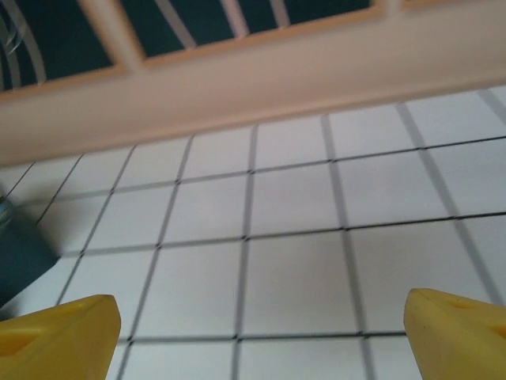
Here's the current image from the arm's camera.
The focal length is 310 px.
Right now, the white tile at (297, 286) is 7.6 inches from the gripper tips.
